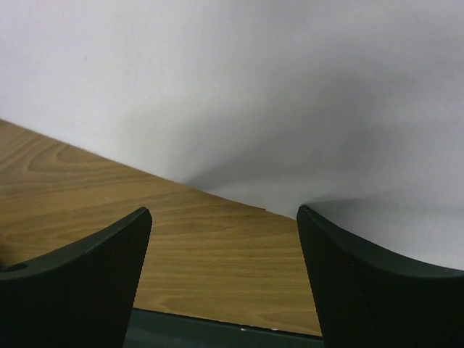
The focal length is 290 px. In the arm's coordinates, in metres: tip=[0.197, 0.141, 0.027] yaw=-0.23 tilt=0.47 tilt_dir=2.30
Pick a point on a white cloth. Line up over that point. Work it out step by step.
White cloth: at (276, 105)
Where the gripper would land: (234, 195)
Offset right in the image ≈ 0.021 m
Offset up in the image ≈ 0.056 m
Image right, in the arm's axes = (cos(yaw), sin(yaw)) = (cos(-0.23), sin(-0.23)) = (0.974, -0.228)
Image up, in the arm's axes = (-sin(yaw), cos(yaw)) = (0.228, 0.974)
Move = offset right · image right + offset up · image up = 0.021 · (0.974, -0.228) + 0.056 · (0.228, 0.974) = (0.033, 0.050) m
Goal = tip + move = (0.197, 0.141) + (0.033, 0.050) = (0.230, 0.191) m
Length of the move = √(0.033² + 0.050²) = 0.060 m
Already lined up (within 0.02 m)? 0.060 ≥ 0.02, so no
